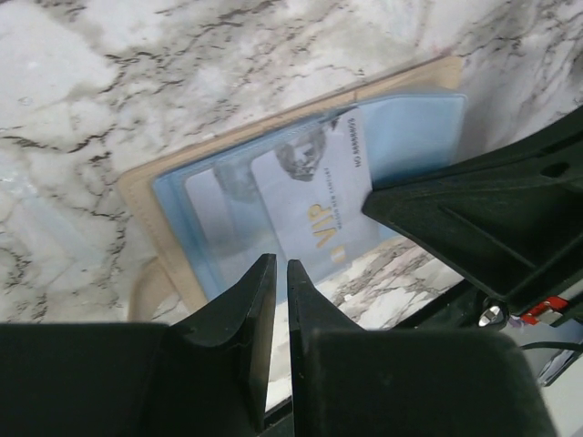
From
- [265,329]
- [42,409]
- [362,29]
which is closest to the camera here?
[42,409]

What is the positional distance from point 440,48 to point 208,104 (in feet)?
0.368

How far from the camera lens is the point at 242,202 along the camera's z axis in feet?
0.490

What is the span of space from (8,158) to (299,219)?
0.363 ft

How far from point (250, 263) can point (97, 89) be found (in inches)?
3.71

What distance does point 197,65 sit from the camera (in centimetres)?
12.2

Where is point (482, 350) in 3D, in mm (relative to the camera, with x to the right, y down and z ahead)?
(17, 11, 32)

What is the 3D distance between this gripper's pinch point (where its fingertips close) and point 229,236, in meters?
0.026

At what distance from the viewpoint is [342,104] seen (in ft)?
0.510

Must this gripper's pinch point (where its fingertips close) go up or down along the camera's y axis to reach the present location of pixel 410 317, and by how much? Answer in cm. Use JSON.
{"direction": "down", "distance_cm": 6.1}

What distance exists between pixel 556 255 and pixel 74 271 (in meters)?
0.198

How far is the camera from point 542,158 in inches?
5.74

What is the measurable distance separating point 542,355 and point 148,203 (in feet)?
2.297

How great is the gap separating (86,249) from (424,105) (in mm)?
149

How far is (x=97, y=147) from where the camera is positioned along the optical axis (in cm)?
12.1

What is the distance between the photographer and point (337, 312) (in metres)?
0.088

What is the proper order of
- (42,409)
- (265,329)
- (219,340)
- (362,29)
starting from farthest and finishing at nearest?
(362,29), (265,329), (219,340), (42,409)

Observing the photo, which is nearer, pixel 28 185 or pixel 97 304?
pixel 28 185

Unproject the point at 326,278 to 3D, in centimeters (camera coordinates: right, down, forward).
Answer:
(1.8, 3.1, 20.3)

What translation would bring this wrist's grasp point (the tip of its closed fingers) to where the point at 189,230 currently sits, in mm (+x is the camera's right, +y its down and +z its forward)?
(-37, -15, -2)

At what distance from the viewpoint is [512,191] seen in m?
0.151

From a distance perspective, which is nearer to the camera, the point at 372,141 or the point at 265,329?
the point at 265,329

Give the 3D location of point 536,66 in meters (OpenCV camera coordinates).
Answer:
(0.139, -0.090, 0.202)

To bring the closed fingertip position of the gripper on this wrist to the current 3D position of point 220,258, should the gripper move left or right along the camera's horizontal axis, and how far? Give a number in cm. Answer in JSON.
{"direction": "left", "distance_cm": 2.7}

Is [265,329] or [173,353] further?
[265,329]

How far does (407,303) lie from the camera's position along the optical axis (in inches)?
11.22

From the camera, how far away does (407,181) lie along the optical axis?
0.175 meters
